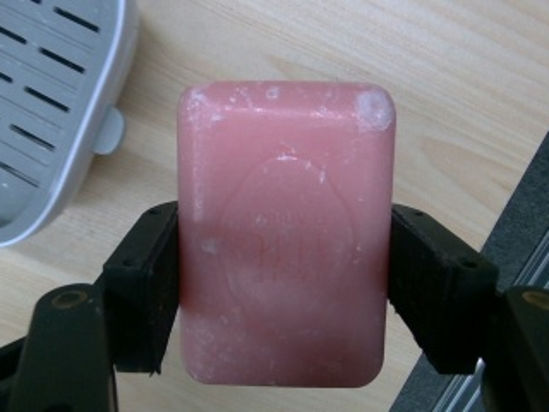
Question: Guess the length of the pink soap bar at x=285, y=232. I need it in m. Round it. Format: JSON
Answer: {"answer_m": 0.07}

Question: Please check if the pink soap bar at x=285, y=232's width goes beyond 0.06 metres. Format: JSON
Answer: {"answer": false}

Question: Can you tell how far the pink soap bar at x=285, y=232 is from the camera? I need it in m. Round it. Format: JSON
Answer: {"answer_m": 0.08}

